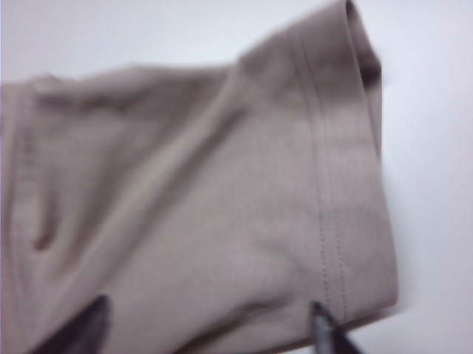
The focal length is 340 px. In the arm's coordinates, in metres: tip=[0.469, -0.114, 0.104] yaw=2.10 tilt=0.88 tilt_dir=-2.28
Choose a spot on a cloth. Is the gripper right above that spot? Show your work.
Cloth: at (209, 197)
Going straight down, the gripper lands at: (262, 295)
Offset right in the picture ≈ -0.029 m
Offset up in the picture ≈ 0.044 m
Picture right, in the arm's axes = (cos(yaw), sin(yaw)) = (cos(2.10), sin(2.10)) = (-0.505, 0.863)
Picture up, in the arm's axes = (-sin(yaw), cos(yaw)) = (-0.863, -0.505)
Move = offset right * picture right + offset up * picture up = -0.029 * (-0.505, 0.863) + 0.044 * (-0.863, -0.505) = (-0.023, -0.047) m
Goal = tip + move = (0.469, -0.114) + (-0.023, -0.047) = (0.446, -0.161) m
Length of the move = sqrt((-0.023)^2 + (-0.047)^2) = 0.052 m
Lined up (within 0.02 m)? 0.052 >= 0.02, so no
